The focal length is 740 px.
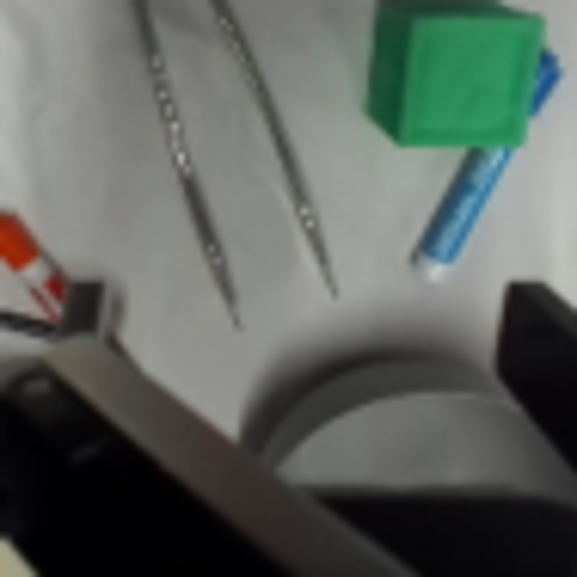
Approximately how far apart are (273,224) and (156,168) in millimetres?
68

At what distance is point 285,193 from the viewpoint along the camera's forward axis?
0.38m

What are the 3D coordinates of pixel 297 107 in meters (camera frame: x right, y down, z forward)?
(0.004, -0.089, 0.364)

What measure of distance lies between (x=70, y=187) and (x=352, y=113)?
0.15m

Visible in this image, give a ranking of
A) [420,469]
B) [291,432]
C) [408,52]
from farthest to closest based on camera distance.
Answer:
[420,469] → [291,432] → [408,52]

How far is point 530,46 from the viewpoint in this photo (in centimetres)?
32.1

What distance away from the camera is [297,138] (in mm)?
371

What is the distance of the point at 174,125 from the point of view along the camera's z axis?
354 millimetres

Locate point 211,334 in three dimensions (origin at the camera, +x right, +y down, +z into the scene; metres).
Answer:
(-0.043, 0.025, 0.414)

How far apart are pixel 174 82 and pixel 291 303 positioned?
0.450 feet

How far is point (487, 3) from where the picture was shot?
13.93 inches

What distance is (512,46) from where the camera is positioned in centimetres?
32.0

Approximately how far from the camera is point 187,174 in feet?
1.20

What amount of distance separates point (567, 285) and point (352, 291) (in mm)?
116

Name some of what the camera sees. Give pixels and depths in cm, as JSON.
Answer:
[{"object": "green cube", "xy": [457, 76], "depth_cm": 32.3}]

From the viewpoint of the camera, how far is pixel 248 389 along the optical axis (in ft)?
1.42

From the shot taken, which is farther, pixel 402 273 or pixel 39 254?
pixel 402 273

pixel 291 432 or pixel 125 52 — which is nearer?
pixel 125 52
